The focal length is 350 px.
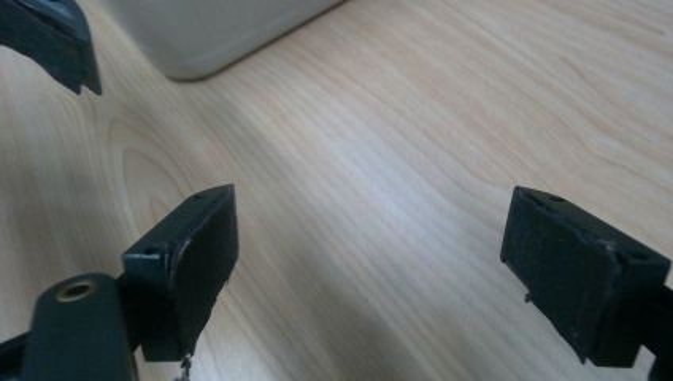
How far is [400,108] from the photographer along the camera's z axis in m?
0.184

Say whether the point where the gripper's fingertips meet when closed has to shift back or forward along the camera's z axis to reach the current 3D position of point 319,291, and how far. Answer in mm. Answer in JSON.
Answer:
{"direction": "forward", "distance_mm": 26}

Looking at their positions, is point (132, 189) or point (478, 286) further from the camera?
point (132, 189)

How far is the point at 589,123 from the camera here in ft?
0.556

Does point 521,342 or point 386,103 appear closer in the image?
point 521,342

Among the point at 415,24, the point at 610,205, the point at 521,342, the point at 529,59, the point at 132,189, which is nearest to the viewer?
the point at 521,342

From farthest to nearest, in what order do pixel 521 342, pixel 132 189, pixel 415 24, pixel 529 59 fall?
pixel 415 24
pixel 529 59
pixel 132 189
pixel 521 342

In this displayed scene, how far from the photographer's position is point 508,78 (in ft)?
0.621

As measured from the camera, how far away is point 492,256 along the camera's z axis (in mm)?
140

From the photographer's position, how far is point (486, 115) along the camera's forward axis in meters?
0.177

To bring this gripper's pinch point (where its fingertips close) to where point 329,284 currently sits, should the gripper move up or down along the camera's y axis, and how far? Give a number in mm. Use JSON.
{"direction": "down", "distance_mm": 29}

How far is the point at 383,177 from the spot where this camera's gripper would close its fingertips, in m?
0.054

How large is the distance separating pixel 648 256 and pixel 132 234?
0.178 m

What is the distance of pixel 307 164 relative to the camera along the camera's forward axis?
0.558 feet

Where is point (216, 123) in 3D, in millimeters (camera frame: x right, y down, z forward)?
(-65, -38, 189)

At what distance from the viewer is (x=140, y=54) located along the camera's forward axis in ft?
0.742

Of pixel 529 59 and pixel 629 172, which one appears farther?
pixel 529 59

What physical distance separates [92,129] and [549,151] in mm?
243

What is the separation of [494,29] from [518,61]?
0.031m

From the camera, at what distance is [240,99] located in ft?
0.648

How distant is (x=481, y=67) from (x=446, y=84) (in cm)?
2.5

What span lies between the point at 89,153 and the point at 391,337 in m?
0.181

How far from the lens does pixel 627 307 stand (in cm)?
6.2

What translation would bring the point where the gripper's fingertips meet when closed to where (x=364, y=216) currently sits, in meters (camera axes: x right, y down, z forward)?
(0.004, 0.003, 0.041)

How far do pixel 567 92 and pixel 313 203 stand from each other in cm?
14.7

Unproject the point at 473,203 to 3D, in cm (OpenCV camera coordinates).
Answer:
(6.1, 0.6, 15.2)

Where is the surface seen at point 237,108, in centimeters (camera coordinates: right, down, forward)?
(-5.5, -4.7, 19.4)
